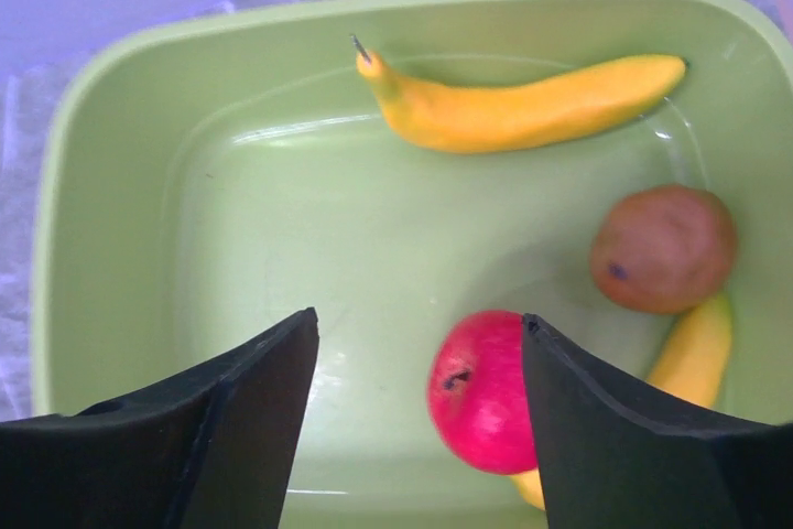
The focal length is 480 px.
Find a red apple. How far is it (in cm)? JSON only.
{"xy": [476, 393], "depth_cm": 21.1}
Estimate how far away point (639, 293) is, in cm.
24.2
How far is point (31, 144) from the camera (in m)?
0.304
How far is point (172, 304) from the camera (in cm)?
27.2
